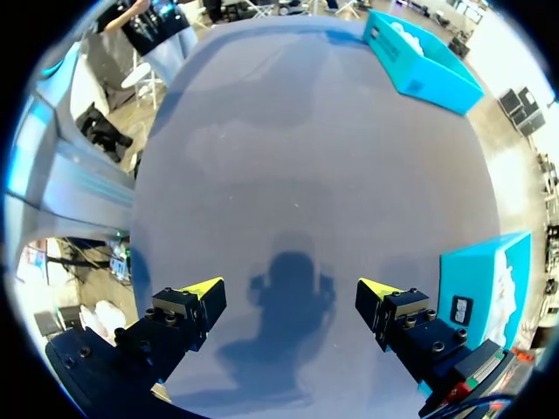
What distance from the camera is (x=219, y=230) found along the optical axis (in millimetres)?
287

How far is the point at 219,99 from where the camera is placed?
1.107 feet

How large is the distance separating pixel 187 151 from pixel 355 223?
34.7 cm

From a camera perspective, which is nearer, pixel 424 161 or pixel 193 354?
pixel 193 354

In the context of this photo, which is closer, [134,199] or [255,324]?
[255,324]

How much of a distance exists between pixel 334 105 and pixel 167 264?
0.457 metres

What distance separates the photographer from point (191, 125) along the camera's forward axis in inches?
12.82

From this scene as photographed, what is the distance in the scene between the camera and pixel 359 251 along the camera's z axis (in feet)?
0.912

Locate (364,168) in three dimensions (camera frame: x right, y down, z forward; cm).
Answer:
(13.0, -8.1, 30.2)

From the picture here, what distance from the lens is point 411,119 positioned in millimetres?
325

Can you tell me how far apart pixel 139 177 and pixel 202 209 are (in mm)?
207

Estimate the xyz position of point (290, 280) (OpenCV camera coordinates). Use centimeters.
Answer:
(-0.2, 10.2, 27.2)

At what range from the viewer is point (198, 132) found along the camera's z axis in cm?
32.1

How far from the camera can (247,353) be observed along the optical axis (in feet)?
0.815

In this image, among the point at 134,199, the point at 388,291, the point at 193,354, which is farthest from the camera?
the point at 134,199

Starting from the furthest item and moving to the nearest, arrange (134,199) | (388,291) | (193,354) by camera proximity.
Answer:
1. (134,199)
2. (193,354)
3. (388,291)

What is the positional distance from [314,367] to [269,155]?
0.388m

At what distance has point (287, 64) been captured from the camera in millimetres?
358

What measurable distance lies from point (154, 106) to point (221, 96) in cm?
182.2

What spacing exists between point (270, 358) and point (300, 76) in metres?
0.590

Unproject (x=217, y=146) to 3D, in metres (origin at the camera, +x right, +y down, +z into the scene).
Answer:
(-0.141, -0.131, 0.314)

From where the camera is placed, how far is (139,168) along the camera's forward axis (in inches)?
12.24
